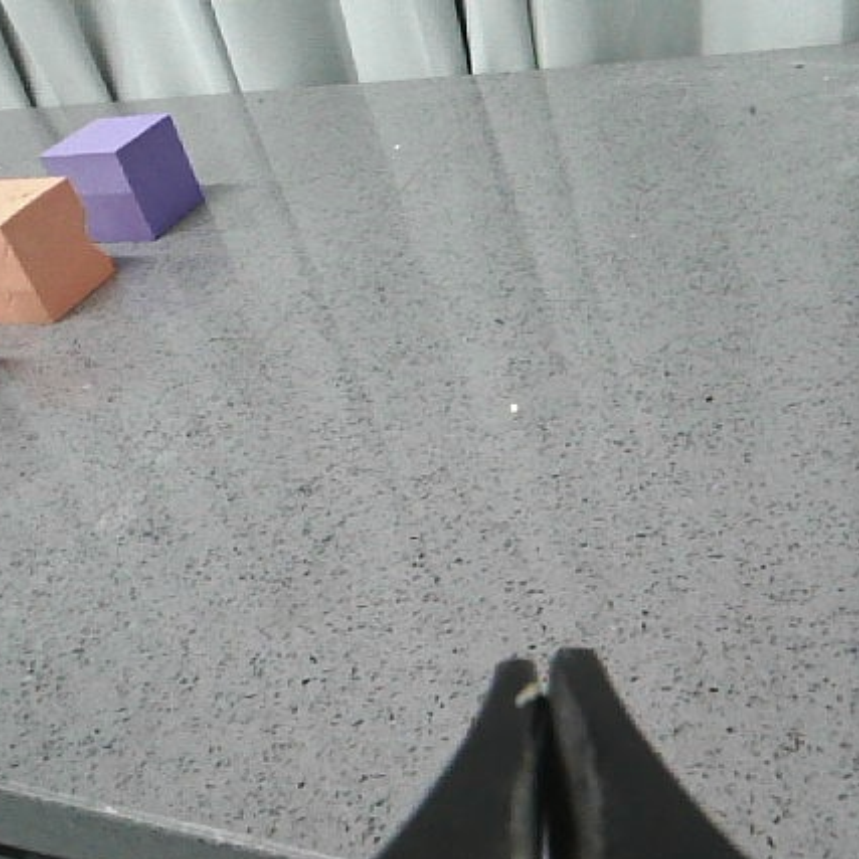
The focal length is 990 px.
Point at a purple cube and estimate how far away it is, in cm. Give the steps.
Pixel: (127, 165)
Edges: (94, 121), (166, 230)
Span in pixels = sqrt((166 - 94)**2 + (230 - 121)**2) = 131 px
True span ~ 8.4 cm
Distance = focal length * true span / span in pixels = 990 * 8.4 / 131 = 63.5 cm
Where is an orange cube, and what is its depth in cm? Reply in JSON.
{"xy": [11, 242], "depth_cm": 53.8}
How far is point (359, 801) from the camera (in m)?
0.286
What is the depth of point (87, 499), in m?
0.427
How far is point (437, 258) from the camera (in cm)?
54.7
